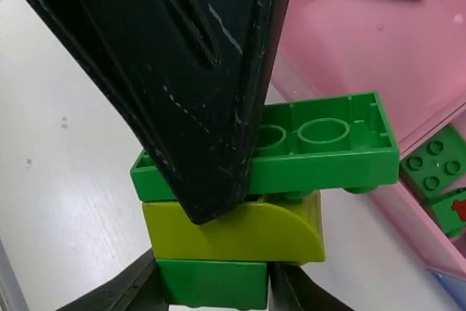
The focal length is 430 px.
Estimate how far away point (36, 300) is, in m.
0.316
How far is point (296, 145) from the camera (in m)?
0.109
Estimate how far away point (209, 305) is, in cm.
12.7
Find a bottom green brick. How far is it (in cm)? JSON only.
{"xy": [195, 283], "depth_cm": 12.3}
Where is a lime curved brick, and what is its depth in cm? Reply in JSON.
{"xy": [267, 230], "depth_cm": 10.9}
